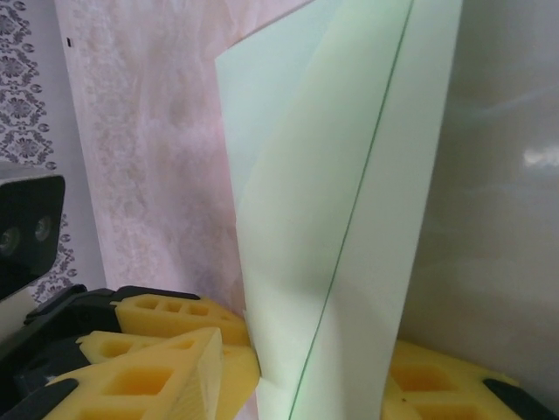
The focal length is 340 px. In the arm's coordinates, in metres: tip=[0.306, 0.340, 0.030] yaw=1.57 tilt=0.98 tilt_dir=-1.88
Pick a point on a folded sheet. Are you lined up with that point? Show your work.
Folded sheet: at (323, 219)
Spot straight below the gripper: (306, 333)
Error right in the picture ~ 0.005 m
Error up in the picture ~ 0.035 m
Picture right, in the arm's axes = (cos(yaw), sin(yaw)) = (cos(1.57), sin(1.57)) = (0.001, 1.000)
Picture up, in the arm's axes = (-sin(yaw), cos(yaw)) = (-1.000, 0.001)
Move = error right * picture right + error up * picture up = 0.005 * (0.001, 1.000) + 0.035 * (-1.000, 0.001) = (-0.035, 0.005) m
New position = tip + move = (0.306, 0.340) + (-0.035, 0.005) = (0.271, 0.345) m
Distance to move = sqrt((-0.035)**2 + 0.005**2) = 0.035 m
Lined up (within 0.02 m)? 0.035 >= 0.02, so no
